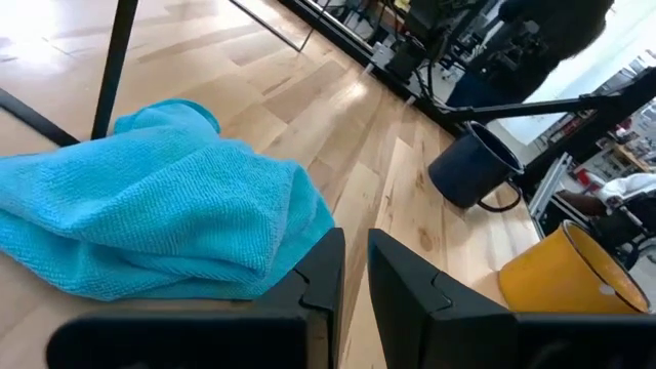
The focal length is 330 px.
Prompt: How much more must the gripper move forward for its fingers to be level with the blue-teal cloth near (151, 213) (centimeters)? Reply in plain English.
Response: The approach depth from the fingertips to the blue-teal cloth near (151, 213) is about 4.7cm.

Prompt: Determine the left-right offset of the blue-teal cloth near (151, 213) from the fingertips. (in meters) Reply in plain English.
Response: The side-to-side move that centers the gripper on the blue-teal cloth near (151, 213) is 0.095m to the left.

